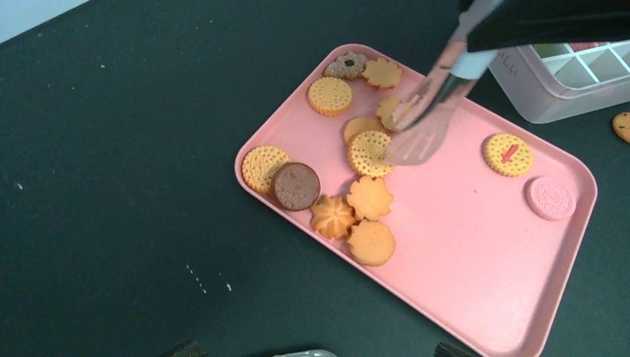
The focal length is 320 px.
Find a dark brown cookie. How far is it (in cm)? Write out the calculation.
Pixel: (296, 187)
Edge pixels: (271, 186), (319, 186)
Span in pixels = 319 - 271 = 48 px
True span: about 4.3 cm
Depth = focal length * true span / span in pixels = 320 * 4.3 / 48 = 28.7 cm
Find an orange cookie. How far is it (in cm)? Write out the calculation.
Pixel: (371, 198)
Edge pixels: (358, 180), (380, 216)
Span in pixels = sqrt((380 - 358)^2 + (216 - 180)^2) = 42 px
True span: about 3.8 cm
Depth = focal length * true span / span in pixels = 320 * 3.8 / 42 = 29.0 cm
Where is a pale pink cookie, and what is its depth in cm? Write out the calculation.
Pixel: (550, 200)
Edge pixels: (539, 178), (559, 220)
Span in pixels = sqrt((559 - 539)^2 + (220 - 178)^2) = 47 px
True span: about 4.3 cm
Depth = focal length * true span / span in pixels = 320 * 4.3 / 47 = 29.3 cm
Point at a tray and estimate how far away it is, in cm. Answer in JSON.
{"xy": [478, 268], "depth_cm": 28.4}
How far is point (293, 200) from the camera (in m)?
0.282
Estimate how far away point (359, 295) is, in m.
0.273
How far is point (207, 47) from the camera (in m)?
0.381
